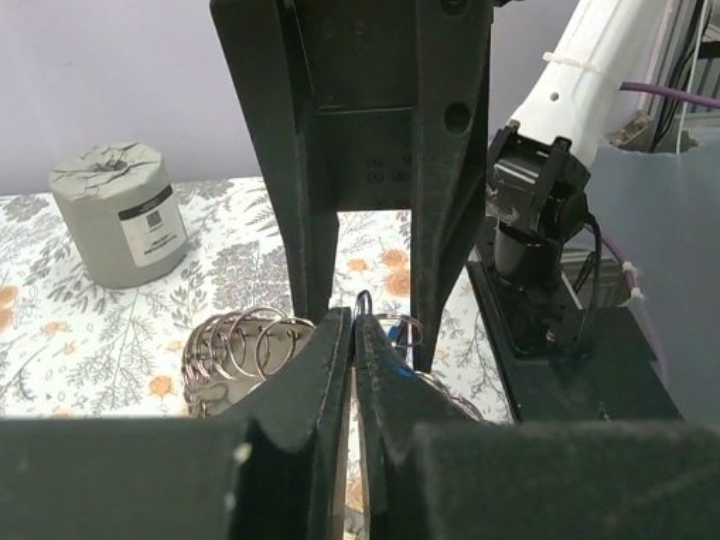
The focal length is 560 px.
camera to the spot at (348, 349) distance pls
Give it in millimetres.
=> 116
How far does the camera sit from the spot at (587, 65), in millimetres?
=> 417
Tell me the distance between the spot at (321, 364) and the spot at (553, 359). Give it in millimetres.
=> 402
